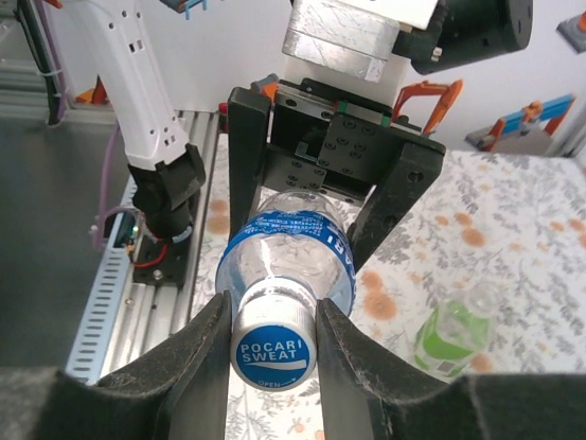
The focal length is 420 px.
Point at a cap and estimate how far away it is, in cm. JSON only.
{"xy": [274, 329], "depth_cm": 11.0}
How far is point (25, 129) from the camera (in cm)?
75.0
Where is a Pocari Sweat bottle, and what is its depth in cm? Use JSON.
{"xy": [286, 262], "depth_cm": 16.6}
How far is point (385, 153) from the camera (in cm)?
22.3
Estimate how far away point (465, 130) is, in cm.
86.7
